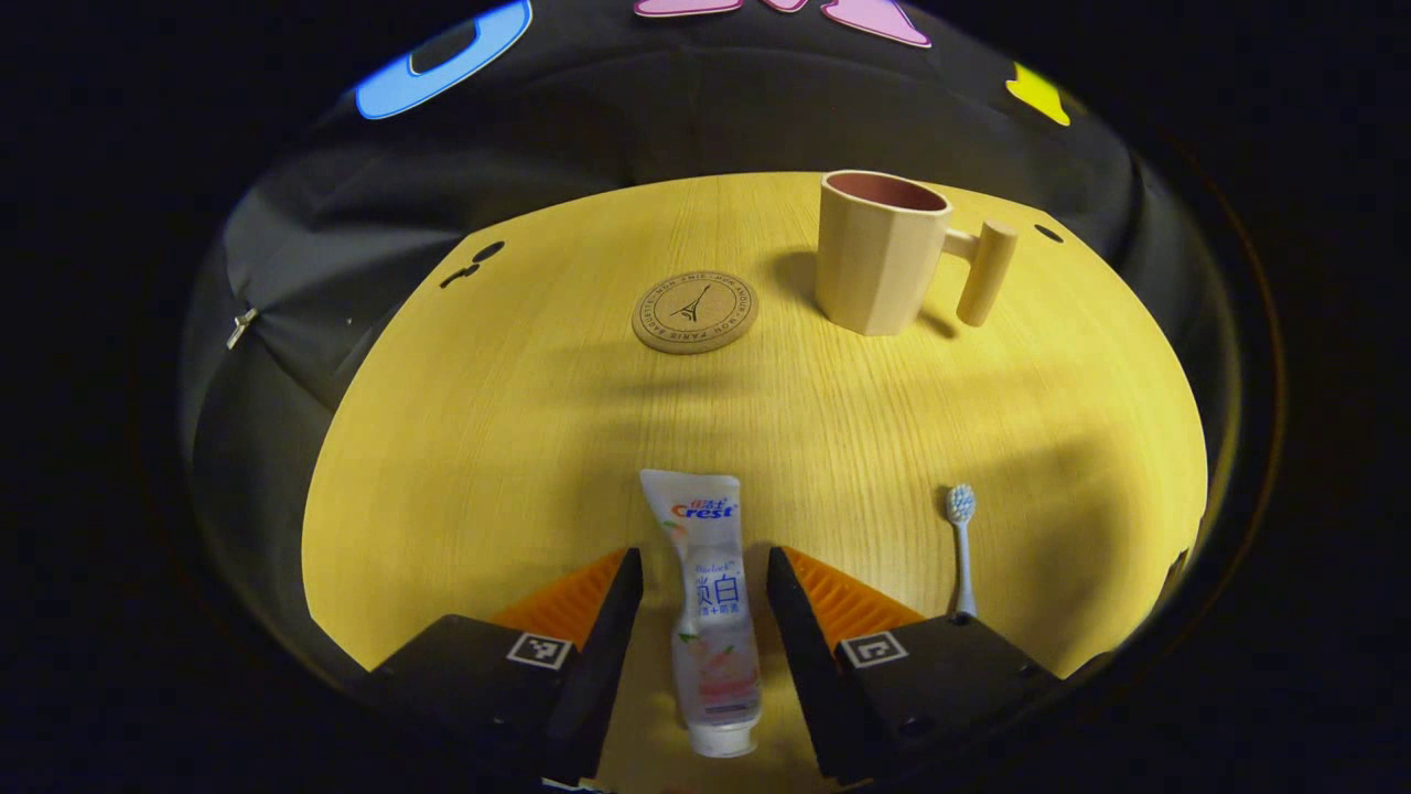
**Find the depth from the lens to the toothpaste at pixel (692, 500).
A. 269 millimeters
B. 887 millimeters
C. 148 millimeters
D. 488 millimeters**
C

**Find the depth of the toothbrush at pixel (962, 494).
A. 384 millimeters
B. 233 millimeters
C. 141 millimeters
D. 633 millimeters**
C

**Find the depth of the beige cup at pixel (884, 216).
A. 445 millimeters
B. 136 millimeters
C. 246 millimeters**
B

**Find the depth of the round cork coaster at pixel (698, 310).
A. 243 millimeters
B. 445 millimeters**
A

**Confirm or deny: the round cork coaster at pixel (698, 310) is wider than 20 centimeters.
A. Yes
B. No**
B

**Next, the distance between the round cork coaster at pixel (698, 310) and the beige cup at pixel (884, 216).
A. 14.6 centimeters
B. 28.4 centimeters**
A

